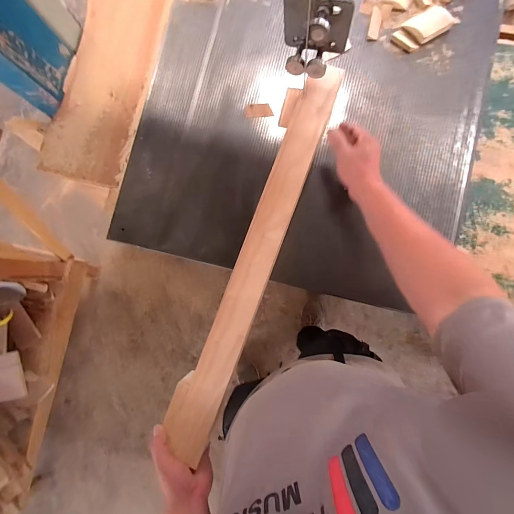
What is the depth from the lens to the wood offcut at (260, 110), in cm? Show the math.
Edges: (244, 111), (271, 109)
Real span across the view: about 5.6 cm
Span in pixels = sqrt((271 - 244)^2 + (111 - 109)^2) = 27 px
Focal length: about 300 px
Distance from the camera = focal length * real span / span in pixels = 300 * 5.6 / 27 = 62.2 cm
